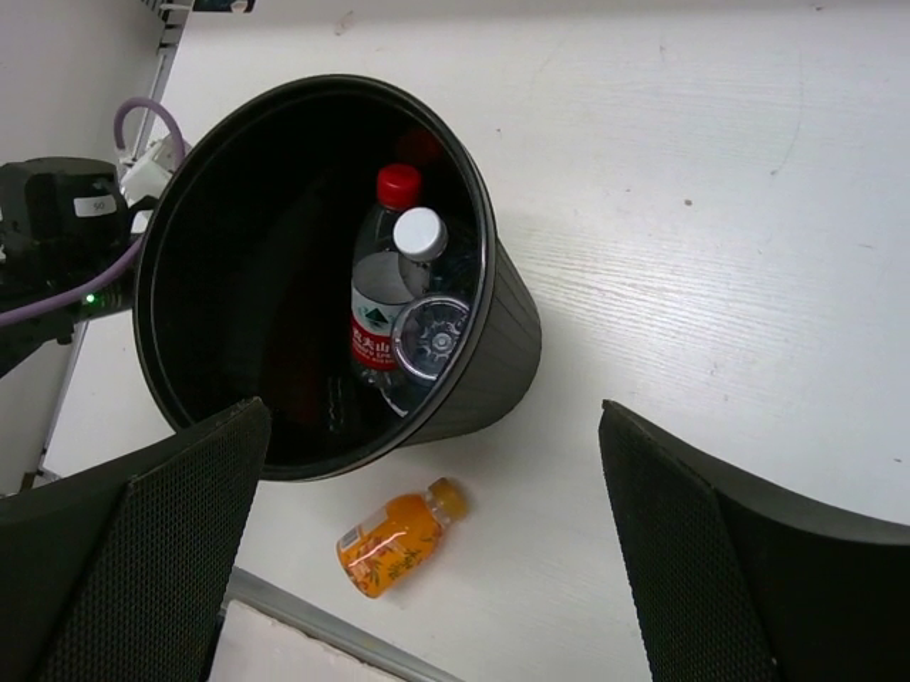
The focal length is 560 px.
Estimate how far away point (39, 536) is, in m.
0.069
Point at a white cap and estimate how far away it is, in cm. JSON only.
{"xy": [421, 237], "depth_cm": 33.8}
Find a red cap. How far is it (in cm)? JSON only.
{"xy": [400, 178], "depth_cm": 39.0}
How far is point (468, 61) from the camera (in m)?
0.612
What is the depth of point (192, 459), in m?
0.108
